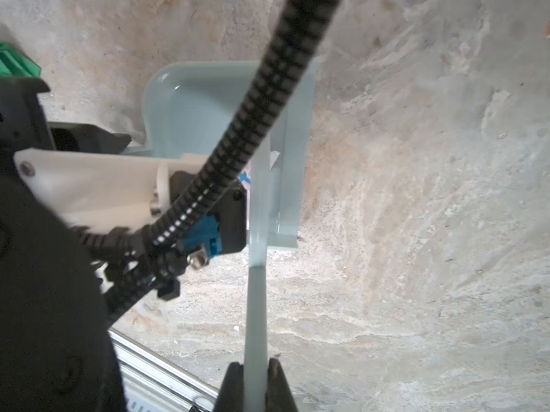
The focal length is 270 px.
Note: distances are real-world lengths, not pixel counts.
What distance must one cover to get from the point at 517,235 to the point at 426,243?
56 millimetres

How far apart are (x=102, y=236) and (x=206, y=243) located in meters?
0.04

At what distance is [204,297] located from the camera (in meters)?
0.27

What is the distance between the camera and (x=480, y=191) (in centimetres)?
20.4

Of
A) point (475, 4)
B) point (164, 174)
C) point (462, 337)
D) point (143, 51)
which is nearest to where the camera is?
point (164, 174)

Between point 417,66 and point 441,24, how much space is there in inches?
0.83

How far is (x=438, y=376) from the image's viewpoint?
26.7 centimetres

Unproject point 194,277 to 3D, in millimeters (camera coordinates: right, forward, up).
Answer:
(-82, 263, -67)

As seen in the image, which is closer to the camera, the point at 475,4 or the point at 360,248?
the point at 475,4

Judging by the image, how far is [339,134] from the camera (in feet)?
0.66

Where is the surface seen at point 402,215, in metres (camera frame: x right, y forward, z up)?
(0.093, 0.216, -0.008)

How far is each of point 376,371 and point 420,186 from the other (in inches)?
7.06

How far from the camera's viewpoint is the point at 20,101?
0.10 m

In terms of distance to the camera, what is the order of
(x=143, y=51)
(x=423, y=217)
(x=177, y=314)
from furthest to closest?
(x=177, y=314) → (x=423, y=217) → (x=143, y=51)

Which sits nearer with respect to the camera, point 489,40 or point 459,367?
point 489,40

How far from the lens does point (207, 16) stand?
183 millimetres

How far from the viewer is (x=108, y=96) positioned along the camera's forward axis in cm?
20.8

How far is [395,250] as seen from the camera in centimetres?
22.7

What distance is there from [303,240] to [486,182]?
13.0 centimetres

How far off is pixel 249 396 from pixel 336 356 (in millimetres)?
234

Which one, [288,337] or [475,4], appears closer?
[475,4]

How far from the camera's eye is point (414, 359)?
10.39 inches

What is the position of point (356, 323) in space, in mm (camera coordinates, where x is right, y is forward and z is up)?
(73, 257, -103)
